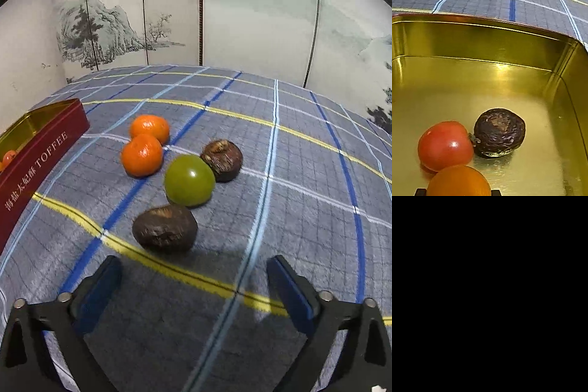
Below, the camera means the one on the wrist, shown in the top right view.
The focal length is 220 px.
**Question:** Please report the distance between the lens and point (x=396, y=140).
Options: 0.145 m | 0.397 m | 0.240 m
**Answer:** 0.145 m

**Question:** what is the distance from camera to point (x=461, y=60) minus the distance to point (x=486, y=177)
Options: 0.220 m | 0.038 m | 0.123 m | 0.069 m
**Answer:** 0.069 m

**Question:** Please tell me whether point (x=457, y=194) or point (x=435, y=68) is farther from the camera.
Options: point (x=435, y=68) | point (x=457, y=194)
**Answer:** point (x=435, y=68)

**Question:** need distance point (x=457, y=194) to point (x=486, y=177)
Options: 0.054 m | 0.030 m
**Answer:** 0.054 m

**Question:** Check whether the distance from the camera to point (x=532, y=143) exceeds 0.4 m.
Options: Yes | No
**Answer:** No

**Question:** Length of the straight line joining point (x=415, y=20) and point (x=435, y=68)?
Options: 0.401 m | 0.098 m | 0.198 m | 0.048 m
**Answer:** 0.048 m

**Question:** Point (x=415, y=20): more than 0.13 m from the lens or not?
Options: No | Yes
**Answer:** Yes

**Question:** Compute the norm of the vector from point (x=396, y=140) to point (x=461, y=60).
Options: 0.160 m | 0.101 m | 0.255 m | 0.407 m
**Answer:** 0.101 m

